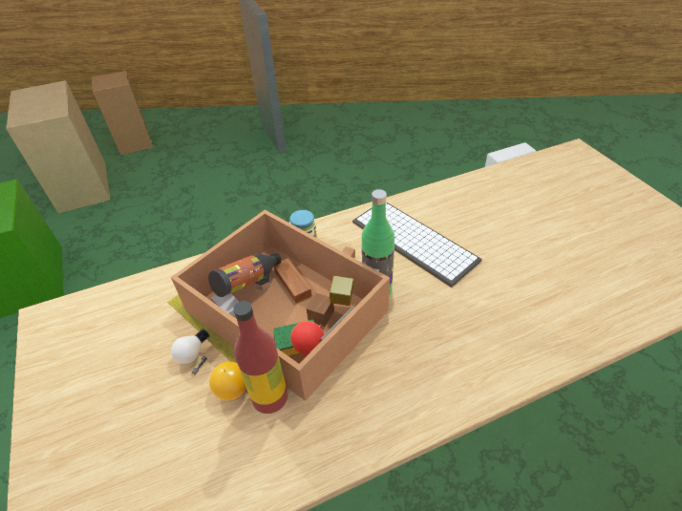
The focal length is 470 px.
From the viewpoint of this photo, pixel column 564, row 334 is 107.1 cm away.
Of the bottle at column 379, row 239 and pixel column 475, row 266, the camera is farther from pixel column 475, row 266.
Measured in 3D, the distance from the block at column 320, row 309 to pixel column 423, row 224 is 43.4 cm.
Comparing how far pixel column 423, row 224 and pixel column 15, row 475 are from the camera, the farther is pixel column 423, row 224.
